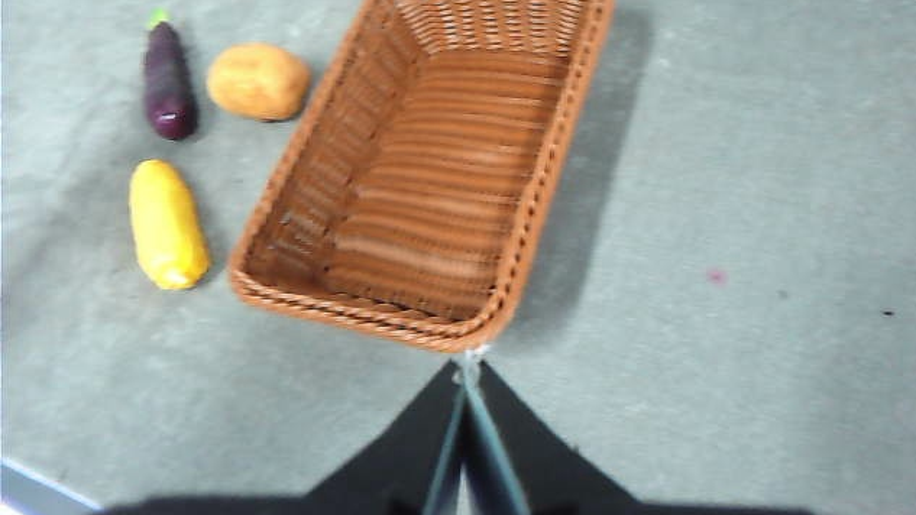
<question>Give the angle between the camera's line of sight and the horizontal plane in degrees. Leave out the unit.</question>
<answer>58</answer>
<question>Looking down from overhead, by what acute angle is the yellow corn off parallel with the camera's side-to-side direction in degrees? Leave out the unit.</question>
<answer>66</answer>
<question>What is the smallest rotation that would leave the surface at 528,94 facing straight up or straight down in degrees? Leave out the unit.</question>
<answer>2</answer>
